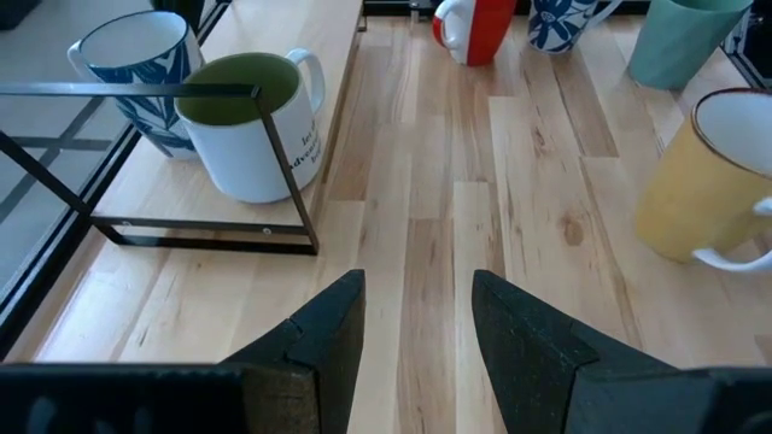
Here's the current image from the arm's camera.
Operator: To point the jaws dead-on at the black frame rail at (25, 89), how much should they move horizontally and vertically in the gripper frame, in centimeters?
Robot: Left 22.6 centimeters; up 5.0 centimeters
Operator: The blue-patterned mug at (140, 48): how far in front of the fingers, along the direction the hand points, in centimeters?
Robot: 24.4 centimeters
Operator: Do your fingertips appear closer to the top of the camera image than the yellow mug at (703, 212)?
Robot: No
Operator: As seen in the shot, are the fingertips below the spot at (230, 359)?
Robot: No
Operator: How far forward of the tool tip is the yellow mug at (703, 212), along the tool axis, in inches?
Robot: 6.9 inches
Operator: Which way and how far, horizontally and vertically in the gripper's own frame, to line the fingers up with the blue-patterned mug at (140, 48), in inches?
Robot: Left 8.3 inches; up 3.1 inches
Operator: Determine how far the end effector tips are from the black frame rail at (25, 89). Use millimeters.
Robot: 273 millimeters
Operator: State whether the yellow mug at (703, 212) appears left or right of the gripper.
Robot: Right
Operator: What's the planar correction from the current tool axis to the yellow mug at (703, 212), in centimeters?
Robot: Right 22.2 centimeters; down 3.7 centimeters
